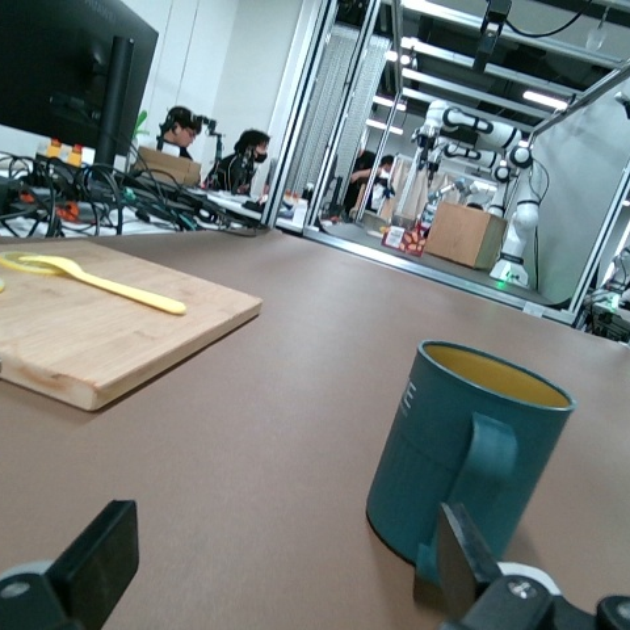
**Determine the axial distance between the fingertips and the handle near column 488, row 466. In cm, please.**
The handle near column 488, row 466 is 3.9 cm ahead.

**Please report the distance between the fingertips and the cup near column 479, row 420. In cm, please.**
roughly 9.6 cm

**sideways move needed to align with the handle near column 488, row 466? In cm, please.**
Estimate: 7.7 cm right.

